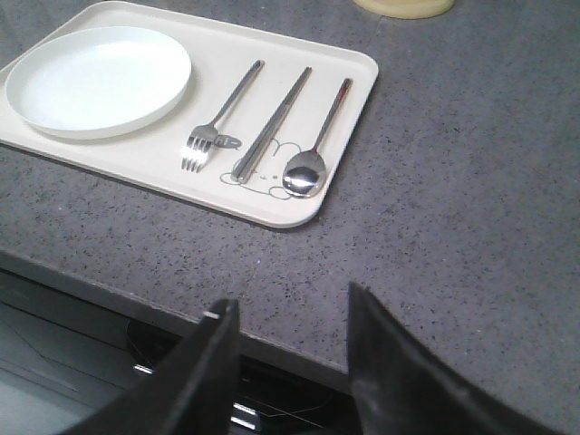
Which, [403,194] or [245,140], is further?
[245,140]

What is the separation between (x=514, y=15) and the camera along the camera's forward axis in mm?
603

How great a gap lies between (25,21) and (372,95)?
1.473 ft

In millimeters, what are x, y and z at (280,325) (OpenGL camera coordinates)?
(-5, -83, -311)

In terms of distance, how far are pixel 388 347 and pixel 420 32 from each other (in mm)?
567

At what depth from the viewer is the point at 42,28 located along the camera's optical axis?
560 mm

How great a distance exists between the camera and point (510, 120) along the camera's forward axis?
0.46 metres

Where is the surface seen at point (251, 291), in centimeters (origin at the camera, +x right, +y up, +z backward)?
(-2.6, -6.2, -32.8)

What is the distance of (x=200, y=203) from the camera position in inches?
14.91

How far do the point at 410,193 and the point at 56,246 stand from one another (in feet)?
0.97

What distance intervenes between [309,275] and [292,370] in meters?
0.07

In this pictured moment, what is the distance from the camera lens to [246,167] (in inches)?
15.90

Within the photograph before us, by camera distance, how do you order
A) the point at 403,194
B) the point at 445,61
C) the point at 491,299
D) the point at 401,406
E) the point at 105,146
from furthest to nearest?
the point at 445,61
the point at 105,146
the point at 403,194
the point at 491,299
the point at 401,406

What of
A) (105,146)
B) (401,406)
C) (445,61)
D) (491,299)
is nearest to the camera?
(401,406)

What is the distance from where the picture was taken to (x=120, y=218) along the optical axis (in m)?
0.37

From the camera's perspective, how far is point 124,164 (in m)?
0.41

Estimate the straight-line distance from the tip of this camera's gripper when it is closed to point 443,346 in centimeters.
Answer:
22.2

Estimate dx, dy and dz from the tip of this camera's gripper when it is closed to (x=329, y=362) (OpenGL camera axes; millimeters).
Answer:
(25, -70, -178)

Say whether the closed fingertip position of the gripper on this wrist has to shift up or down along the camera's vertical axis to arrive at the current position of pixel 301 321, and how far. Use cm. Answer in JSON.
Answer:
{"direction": "down", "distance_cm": 4.8}

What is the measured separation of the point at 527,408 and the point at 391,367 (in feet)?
0.84

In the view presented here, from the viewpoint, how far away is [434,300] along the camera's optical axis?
1.068 feet

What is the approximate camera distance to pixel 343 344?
303 millimetres

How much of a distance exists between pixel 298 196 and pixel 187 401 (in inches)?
12.57

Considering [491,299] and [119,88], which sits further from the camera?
[119,88]

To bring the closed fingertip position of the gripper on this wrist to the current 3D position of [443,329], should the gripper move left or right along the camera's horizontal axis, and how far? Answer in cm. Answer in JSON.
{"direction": "right", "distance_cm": 10.5}

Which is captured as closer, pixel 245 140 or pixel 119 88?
pixel 245 140

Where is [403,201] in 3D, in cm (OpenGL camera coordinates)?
(10.1, 0.5, -38.7)
